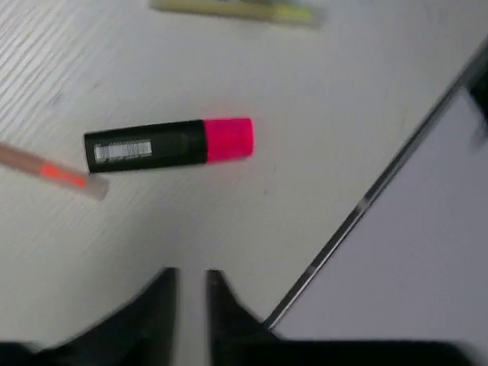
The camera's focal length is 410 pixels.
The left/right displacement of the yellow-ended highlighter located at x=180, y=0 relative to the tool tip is 0.011 m to the left.
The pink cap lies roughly 0.133 m from the fingertips.
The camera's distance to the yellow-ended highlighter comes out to 0.239 m.
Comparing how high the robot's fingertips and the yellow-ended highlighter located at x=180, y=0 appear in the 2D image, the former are lower.
